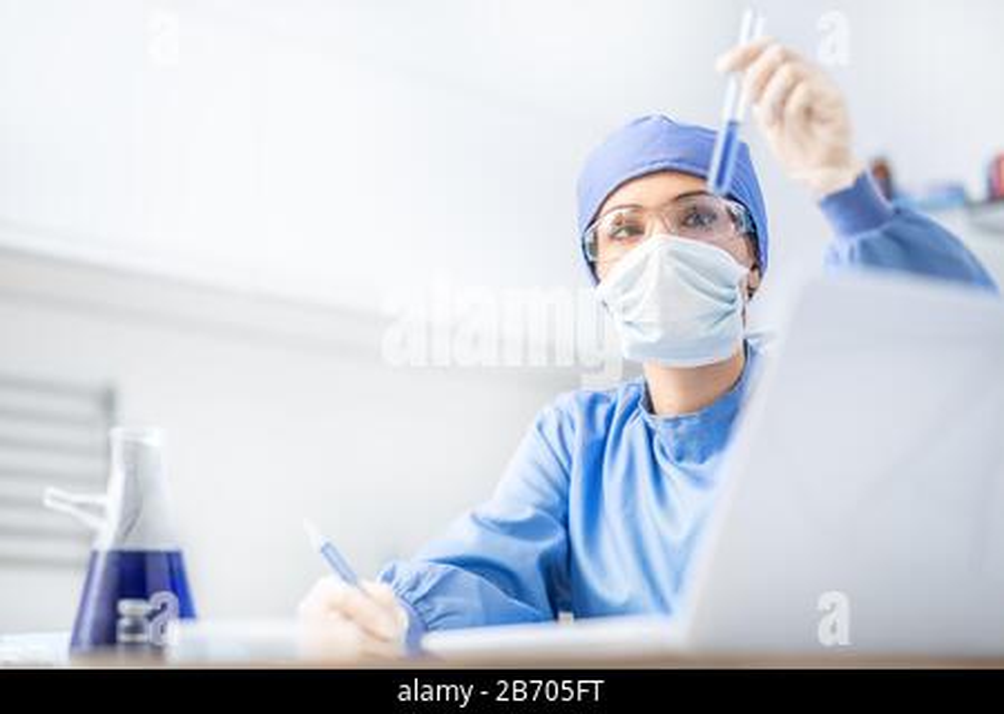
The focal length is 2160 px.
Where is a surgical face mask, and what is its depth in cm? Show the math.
Position in the image: (677, 302)
Endpoints: (599, 286), (741, 315)
Apparent span = √((741 - 599)² + (315 - 286)²) = 145 px
True span ≈ 13.4 cm
Depth = focal length · true span / apparent span = 2160 · 13.4 / 145 = 199.6 cm
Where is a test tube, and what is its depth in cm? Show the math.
Position in the image: (732, 114)
Endpoints: (717, 195), (753, 10)
Apparent span = √((753 - 717)² + (195 - 10)²) = 188 px
True span ≈ 14.5 cm
Depth = focal length · true span / apparent span = 2160 · 14.5 / 188 = 166.6 cm
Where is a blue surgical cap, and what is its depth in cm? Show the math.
Position in the image: (663, 157)
Endpoints: (590, 157), (759, 186)
Apparent span = √((759 - 590)² + (186 - 157)²) = 171 px
True span ≈ 17.4 cm
Depth = focal length · true span / apparent span = 2160 · 17.4 / 171 = 219.8 cm
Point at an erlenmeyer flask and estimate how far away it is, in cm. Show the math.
Position in the image: (128, 552)
Endpoints: (128, 645), (130, 429)
Apparent span = √((130 - 128)² + (645 - 429)²) = 216 px
True span ≈ 16.8 cm
Depth = focal length · true span / apparent span = 2160 · 16.8 / 216 = 168.0 cm
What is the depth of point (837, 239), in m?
1.737
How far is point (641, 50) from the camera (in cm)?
274.9
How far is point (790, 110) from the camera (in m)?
1.697
